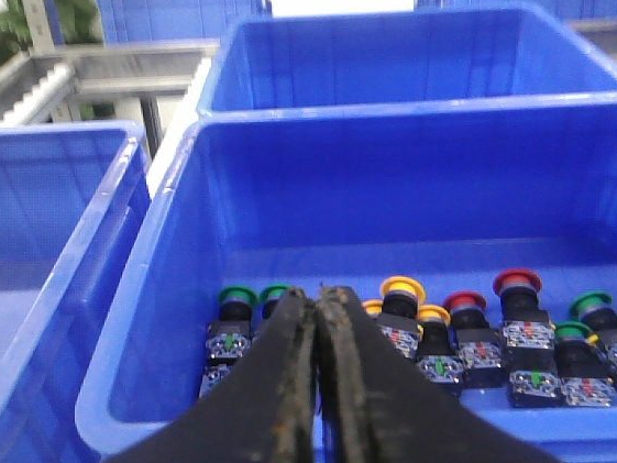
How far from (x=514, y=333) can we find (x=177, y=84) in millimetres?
935

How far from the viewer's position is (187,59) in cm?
113.5

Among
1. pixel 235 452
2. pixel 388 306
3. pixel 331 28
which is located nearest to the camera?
pixel 235 452

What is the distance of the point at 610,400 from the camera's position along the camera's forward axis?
399mm

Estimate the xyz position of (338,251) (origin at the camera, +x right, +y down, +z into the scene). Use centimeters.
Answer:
(3.2, 2.1, 58.2)

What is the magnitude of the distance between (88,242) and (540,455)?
34.7 centimetres

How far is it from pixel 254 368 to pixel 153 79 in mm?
1171

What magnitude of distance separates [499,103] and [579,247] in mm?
187

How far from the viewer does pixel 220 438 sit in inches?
2.61

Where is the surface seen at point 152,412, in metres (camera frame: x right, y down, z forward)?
(-0.093, 0.108, 0.333)

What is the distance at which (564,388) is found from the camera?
0.411m

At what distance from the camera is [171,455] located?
6.2cm

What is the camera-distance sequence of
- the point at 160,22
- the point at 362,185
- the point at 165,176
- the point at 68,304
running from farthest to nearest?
the point at 160,22 → the point at 362,185 → the point at 165,176 → the point at 68,304

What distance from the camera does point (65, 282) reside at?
33.5 cm

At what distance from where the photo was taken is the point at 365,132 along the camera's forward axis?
1.636 feet

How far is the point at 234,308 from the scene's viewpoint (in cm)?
48.5

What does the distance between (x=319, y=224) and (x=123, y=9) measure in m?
1.162

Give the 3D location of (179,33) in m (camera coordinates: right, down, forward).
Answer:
(-0.354, -0.545, 1.466)

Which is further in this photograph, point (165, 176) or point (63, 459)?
point (165, 176)

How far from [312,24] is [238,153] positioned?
335 millimetres

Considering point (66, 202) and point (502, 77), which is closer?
point (66, 202)

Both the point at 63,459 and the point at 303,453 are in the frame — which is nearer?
the point at 303,453

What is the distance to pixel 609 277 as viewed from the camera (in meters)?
0.531
